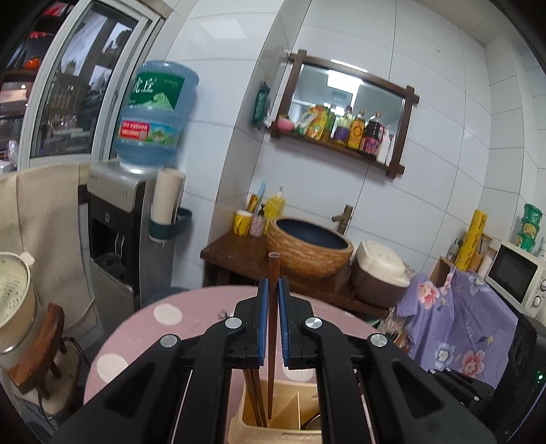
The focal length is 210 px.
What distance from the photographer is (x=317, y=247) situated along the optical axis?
0.73 metres

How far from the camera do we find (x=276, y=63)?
0.80 metres

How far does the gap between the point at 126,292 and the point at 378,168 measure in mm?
1332

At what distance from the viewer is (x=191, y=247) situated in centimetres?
86.9

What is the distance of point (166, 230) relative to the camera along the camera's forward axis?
2.076 ft

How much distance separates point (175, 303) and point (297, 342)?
1.629 feet

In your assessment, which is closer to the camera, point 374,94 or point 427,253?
point 374,94

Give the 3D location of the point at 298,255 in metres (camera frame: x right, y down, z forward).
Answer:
(0.092, 0.097, 0.755)

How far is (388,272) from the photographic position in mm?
645

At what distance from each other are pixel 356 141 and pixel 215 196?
72.1cm

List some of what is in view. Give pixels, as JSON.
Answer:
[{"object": "cream utensil holder", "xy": [273, 429]}, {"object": "brown chopstick", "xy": [272, 328]}]

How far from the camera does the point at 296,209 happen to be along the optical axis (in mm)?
1150

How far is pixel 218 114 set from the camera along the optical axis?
2.309 ft

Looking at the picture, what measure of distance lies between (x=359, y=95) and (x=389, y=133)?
10.73 inches

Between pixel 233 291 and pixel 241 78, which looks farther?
pixel 241 78

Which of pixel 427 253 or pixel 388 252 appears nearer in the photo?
pixel 388 252

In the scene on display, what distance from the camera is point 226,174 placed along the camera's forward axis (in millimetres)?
800

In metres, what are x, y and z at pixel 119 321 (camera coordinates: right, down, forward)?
(-0.718, 0.429, 0.712)
